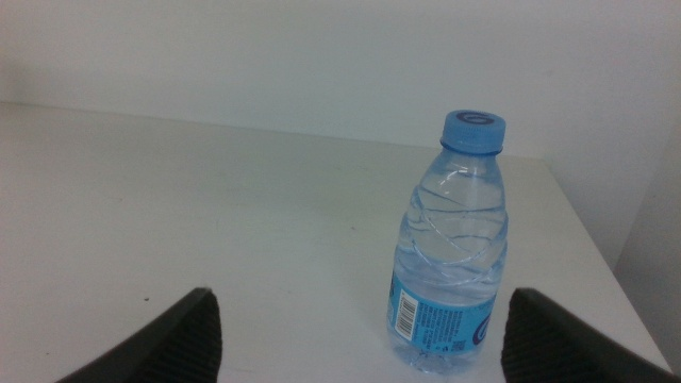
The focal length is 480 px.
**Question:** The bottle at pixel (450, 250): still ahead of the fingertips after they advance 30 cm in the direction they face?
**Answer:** no

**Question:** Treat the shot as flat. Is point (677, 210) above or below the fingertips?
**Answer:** above

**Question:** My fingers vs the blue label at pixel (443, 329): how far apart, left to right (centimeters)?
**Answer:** right by 5.4 cm

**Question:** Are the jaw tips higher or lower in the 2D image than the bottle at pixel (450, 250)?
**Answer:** lower

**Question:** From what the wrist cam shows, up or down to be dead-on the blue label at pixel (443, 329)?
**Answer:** down

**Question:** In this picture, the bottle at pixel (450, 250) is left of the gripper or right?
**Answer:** right

